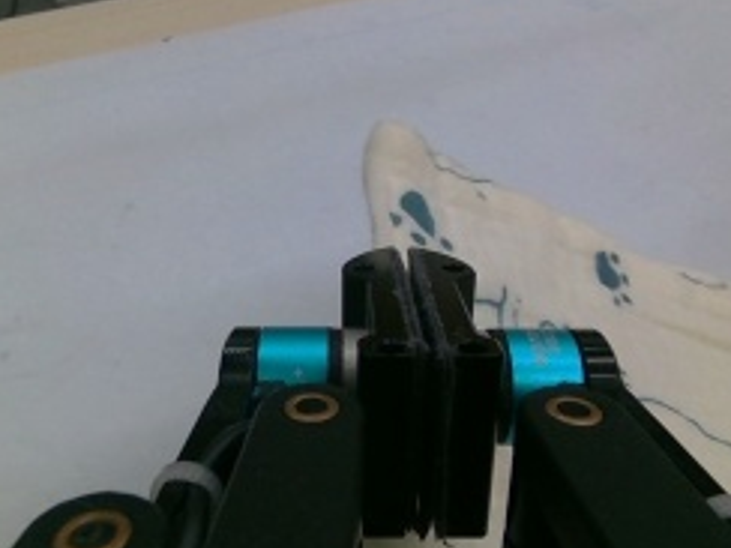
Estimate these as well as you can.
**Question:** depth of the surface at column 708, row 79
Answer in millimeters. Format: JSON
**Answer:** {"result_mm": 287}

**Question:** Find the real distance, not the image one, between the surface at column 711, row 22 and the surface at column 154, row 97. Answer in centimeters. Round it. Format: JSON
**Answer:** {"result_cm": 26}

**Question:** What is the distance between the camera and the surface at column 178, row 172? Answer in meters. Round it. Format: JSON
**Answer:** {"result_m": 0.23}

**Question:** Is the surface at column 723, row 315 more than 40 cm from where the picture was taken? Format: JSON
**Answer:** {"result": false}

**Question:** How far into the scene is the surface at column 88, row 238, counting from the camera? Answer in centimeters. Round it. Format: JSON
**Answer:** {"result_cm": 21}

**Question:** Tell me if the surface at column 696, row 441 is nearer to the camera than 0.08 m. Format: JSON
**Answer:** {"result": false}

